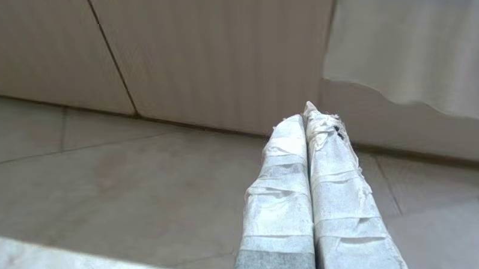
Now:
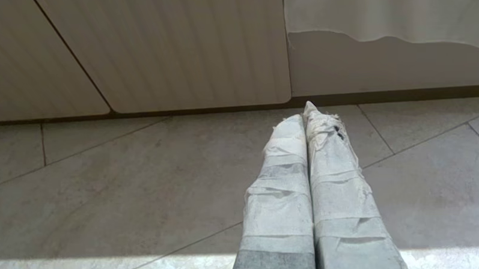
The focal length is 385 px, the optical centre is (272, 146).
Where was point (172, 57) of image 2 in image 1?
[206, 78]
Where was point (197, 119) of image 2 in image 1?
[216, 136]
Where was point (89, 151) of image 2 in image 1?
[105, 146]
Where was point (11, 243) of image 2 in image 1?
[12, 222]
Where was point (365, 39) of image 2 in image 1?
[397, 100]
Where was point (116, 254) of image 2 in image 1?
[111, 256]
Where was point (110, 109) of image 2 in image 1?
[134, 109]
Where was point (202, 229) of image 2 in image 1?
[200, 249]
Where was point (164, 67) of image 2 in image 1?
[197, 84]
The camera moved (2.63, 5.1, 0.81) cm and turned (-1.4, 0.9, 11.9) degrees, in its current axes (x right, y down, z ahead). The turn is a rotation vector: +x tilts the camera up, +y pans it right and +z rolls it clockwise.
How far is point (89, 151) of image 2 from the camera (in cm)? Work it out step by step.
Same point in image 1: (105, 146)
Lens distortion: small
Without the rotation = (105, 146) rotated by (1.4, -0.9, -11.9) degrees = (101, 172)
Disparity in y = 172 - 151 = 21 px
Pixels from centre = 172 - 146 = 26 px
Depth = (focal length · move down - pixels from centre · move ahead) / disparity = (385 · 5.1 - 26 · 0.81) / 21 = (1963.5 - 21.06) / 21 = 1942.44 / 21 = 92.5 cm
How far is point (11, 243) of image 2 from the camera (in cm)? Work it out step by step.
Same point in image 1: (12, 222)
Lens distortion: small
Without the rotation = (12, 222) rotated by (1.4, -0.9, -11.9) degrees = (25, 266)
Disparity in y = 266 - 243 = 23 px
Pixels from centre = 266 - 146 = 120 px
Depth = (focal length · move down - pixels from centre · move ahead) / disparity = (385 · 5.1 - 120 · 0.81) / 23 = (1963.5 - 97.2) / 23 = 1866.3 / 23 = 81.1 cm
